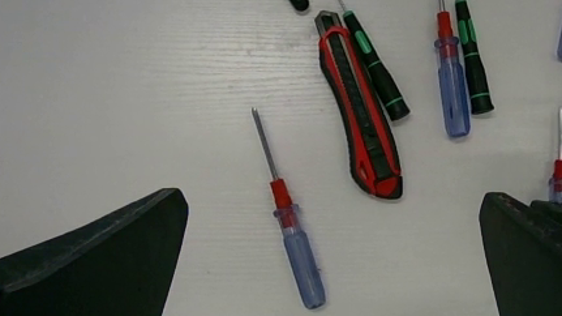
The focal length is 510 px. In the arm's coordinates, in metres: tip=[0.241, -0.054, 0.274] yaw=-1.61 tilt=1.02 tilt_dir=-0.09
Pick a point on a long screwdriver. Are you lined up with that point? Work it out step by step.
Long screwdriver: pixel (453, 84)
Where the gripper would land if lowered vertically: (321, 209)
Gap right in the picture: about 0.104 m
Gap up in the picture: about 0.099 m
Picture right, in the arm's axes = (cos(yaw), sin(yaw)) = (cos(-1.61), sin(-1.61)) = (-0.039, -0.999)
Picture up, in the arm's axes = (-sin(yaw), cos(yaw)) = (0.999, -0.039)
Move = gap right * picture right + gap up * picture up = 0.104 * (-0.039, -0.999) + 0.099 * (0.999, -0.039) = (0.095, -0.108) m
Goal = tip + move = (0.241, -0.054) + (0.095, -0.108) = (0.336, -0.162) m
Length of the move = sqrt(0.095^2 + (-0.108)^2) = 0.144 m
Lined up (within 0.02 m)? 0.144 >= 0.02, so no
